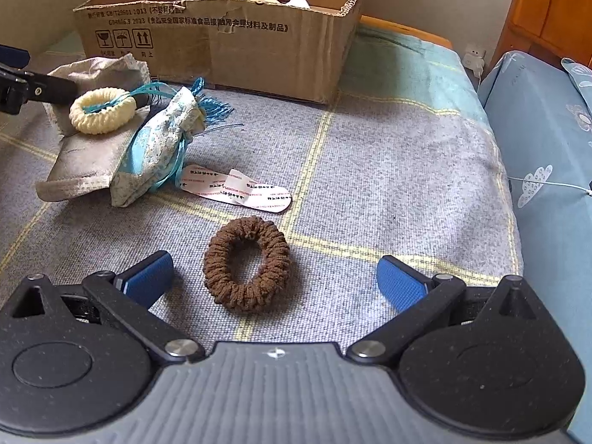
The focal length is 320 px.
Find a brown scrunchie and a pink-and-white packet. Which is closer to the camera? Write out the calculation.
Brown scrunchie: at (246, 269), depth ~ 15.0 cm
Pink-and-white packet: at (240, 191), depth ~ 18.1 cm
Compare the depths: 15.0 < 18.1
Closer: brown scrunchie
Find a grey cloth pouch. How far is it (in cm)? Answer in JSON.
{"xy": [86, 162], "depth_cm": 15.2}
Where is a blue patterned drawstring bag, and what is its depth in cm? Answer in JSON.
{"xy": [159, 146], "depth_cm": 16.2}
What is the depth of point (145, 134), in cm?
16.7
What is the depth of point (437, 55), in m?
0.33
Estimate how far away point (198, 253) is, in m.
0.15
